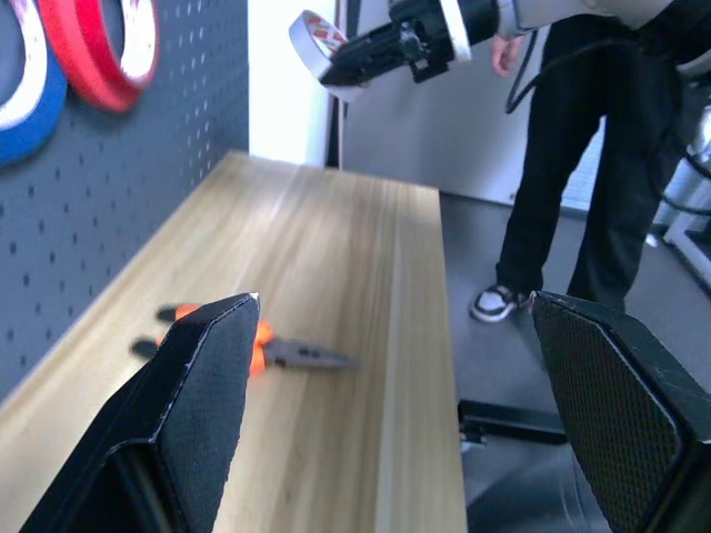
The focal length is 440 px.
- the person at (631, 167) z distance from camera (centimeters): 92.0
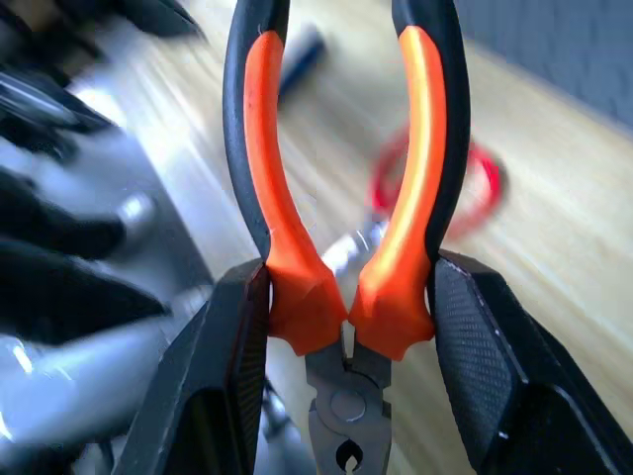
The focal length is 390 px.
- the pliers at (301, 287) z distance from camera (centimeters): 8.7
